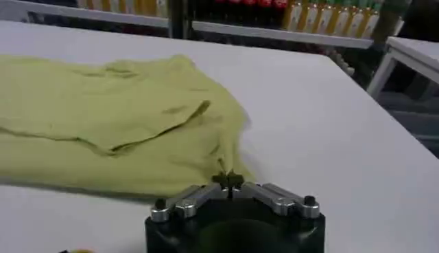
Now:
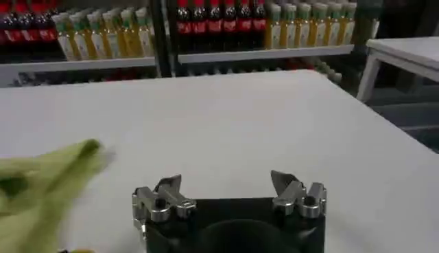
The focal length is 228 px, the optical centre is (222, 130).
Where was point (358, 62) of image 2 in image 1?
[372, 61]
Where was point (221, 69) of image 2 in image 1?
[234, 41]
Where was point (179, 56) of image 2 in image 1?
[193, 22]
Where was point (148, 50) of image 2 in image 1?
[163, 10]
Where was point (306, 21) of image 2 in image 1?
[329, 7]
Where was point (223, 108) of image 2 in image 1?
[230, 76]
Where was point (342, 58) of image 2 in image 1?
[358, 53]
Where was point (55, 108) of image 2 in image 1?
[62, 49]
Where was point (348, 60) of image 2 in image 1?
[363, 57]
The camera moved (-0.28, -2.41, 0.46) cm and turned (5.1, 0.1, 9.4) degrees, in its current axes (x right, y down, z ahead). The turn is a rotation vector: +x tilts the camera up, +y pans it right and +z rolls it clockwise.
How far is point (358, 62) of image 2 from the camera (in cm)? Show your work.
Match in image 1: (372, 61)
Lens distortion: small
Without the rotation = (372, 61) rotated by (-5.1, -0.1, -9.4) degrees = (356, 60)
Disparity in x = 356 − 358 = -2 px, too small to triangulate
Depth by eye ≈ 114.9 cm
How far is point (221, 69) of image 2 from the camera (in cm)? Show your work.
Match in image 1: (234, 41)
Lens distortion: small
Without the rotation = (234, 41) rotated by (-5.1, -0.1, -9.4) degrees = (221, 63)
Disparity in y = 63 − 69 = -6 px, too small to triangulate
Depth by eye ≈ 131.1 cm
